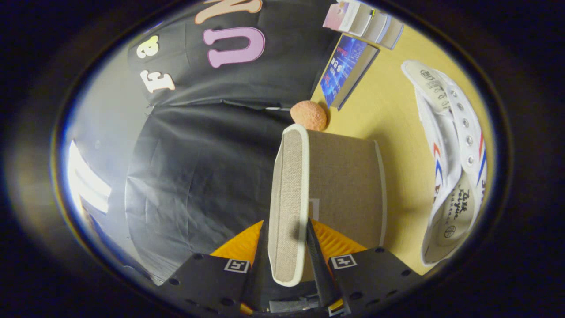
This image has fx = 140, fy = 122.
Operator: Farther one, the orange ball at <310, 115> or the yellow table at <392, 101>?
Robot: the orange ball
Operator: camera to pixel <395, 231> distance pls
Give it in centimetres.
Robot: ~18.5 centimetres
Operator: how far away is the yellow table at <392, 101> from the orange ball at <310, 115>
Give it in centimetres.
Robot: ~30.0 centimetres
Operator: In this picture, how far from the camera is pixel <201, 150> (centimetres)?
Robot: ~70.4 centimetres
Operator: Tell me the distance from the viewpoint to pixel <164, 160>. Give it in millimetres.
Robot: ~668 millimetres
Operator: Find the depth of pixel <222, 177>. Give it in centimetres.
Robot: ~68.4 centimetres
